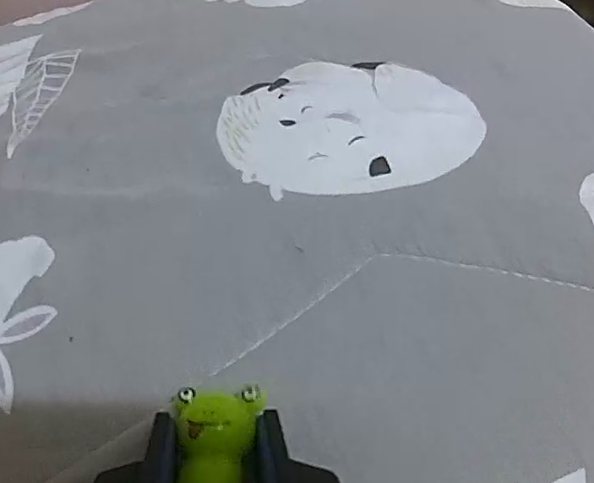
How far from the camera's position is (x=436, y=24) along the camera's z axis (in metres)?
0.280

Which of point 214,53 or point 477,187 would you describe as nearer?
point 477,187

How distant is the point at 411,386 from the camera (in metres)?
0.133

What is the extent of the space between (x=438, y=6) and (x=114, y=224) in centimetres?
24.7

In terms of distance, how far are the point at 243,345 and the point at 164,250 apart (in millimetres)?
44

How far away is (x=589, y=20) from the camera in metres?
0.876

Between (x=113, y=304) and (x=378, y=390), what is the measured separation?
81 mm

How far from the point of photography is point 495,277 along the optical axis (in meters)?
0.159

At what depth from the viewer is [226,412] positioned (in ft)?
0.369

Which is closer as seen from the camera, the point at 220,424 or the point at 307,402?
the point at 220,424

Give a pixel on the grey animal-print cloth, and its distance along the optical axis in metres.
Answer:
(296, 276), 0.157 metres

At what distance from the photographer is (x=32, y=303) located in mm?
147

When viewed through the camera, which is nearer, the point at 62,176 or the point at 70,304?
the point at 70,304

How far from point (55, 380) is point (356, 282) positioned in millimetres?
92

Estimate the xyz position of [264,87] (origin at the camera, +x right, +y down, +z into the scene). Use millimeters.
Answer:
(-13, -69, 225)

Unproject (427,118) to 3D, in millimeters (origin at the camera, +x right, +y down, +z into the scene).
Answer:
(57, -53, 215)

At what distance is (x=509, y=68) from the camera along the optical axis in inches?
10.00

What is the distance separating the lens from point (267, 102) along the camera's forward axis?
8.55 inches
